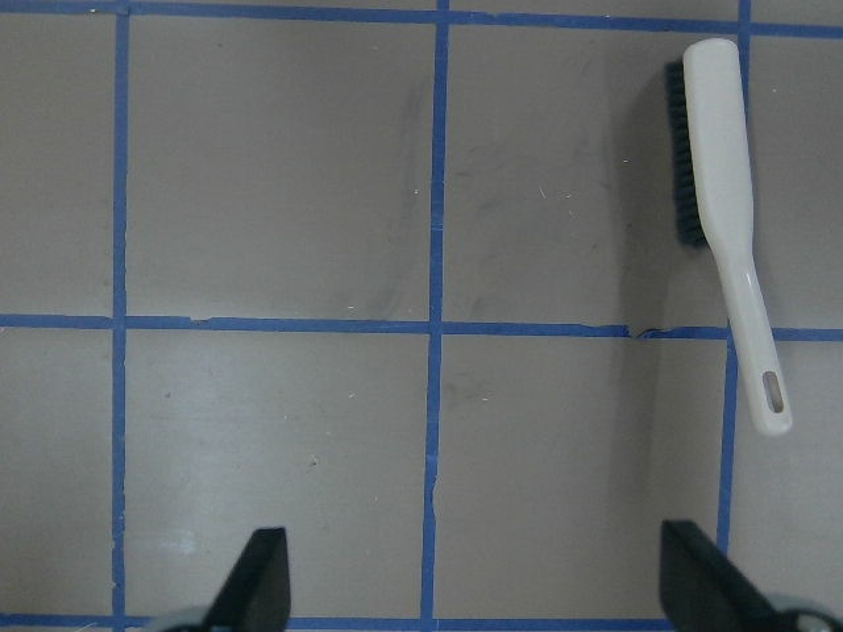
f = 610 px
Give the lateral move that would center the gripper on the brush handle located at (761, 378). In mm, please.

right: 209 mm

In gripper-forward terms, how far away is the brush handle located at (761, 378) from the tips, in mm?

246 mm

